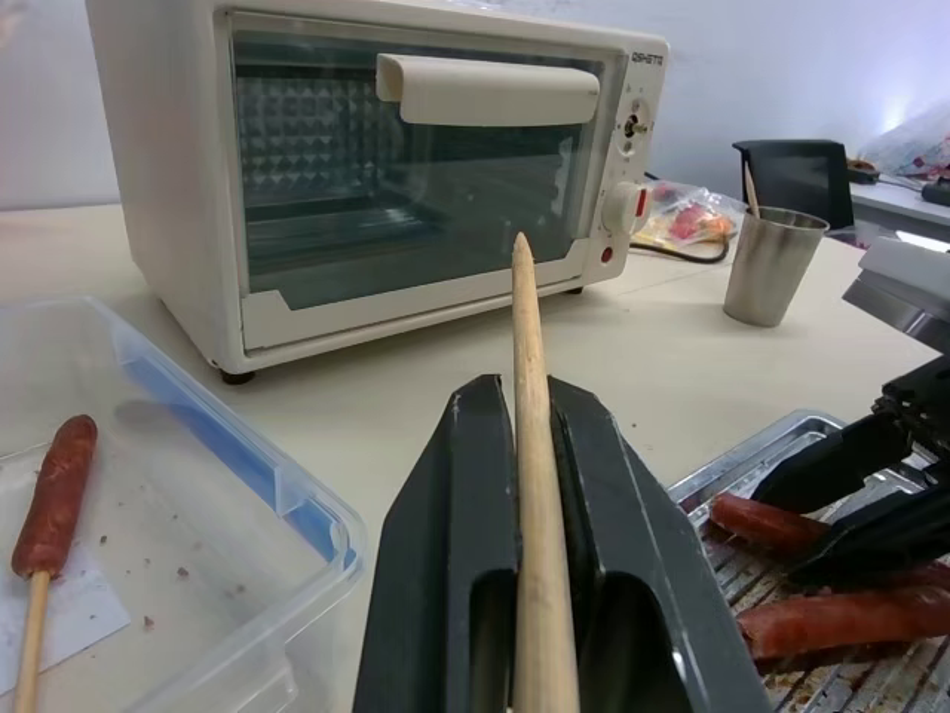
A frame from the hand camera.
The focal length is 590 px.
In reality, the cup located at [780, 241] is 0.054 m wide.
